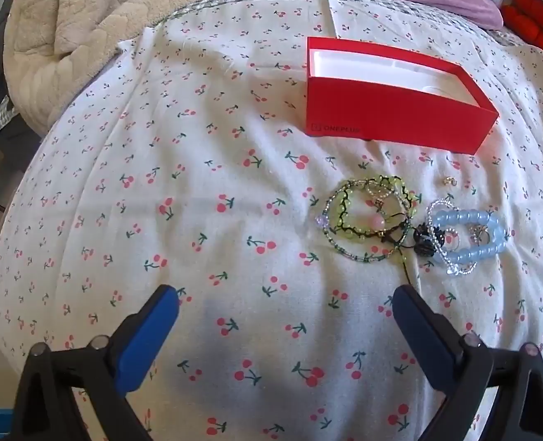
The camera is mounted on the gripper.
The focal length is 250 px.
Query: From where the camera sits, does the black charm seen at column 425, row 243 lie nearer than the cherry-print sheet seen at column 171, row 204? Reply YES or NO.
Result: YES
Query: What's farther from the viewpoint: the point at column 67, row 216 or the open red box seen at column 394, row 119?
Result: the point at column 67, row 216
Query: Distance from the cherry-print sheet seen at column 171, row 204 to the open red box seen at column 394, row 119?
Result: 0.188m
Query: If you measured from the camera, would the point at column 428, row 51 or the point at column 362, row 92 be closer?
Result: the point at column 362, row 92
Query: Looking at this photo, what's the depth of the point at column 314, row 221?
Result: 0.171m
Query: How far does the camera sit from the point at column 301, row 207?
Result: 0.174m
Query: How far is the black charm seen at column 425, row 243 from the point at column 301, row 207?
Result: 0.090m
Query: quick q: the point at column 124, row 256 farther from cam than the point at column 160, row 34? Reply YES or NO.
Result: NO
